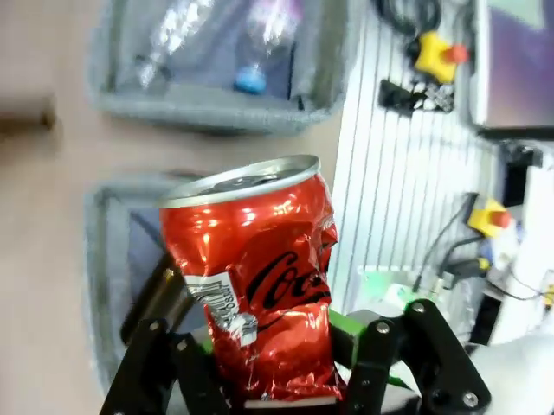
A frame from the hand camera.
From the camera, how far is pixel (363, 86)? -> 52.3 centimetres.
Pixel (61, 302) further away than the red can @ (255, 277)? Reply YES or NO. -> YES.
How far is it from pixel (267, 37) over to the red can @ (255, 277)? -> 28.9 centimetres.
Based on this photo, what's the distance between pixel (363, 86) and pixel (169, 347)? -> 53.8 centimetres.
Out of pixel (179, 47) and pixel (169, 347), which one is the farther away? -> Pixel (179, 47).
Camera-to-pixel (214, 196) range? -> 9.8 centimetres.
